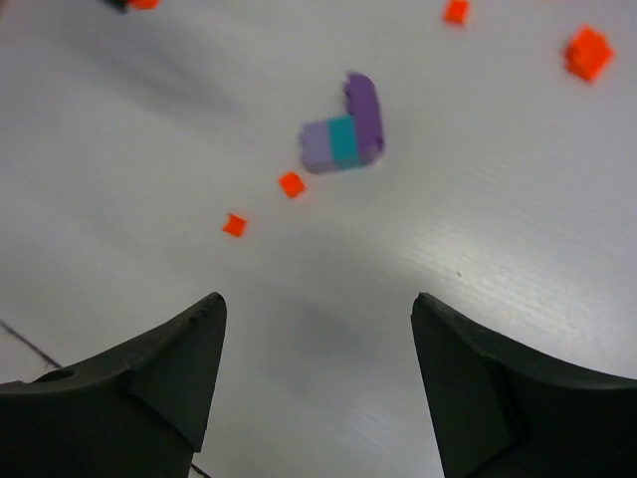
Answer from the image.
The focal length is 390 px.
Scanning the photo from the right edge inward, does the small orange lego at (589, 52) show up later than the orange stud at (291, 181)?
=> no
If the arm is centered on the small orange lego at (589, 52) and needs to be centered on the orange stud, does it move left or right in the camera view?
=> left
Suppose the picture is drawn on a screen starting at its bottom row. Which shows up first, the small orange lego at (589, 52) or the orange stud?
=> the orange stud
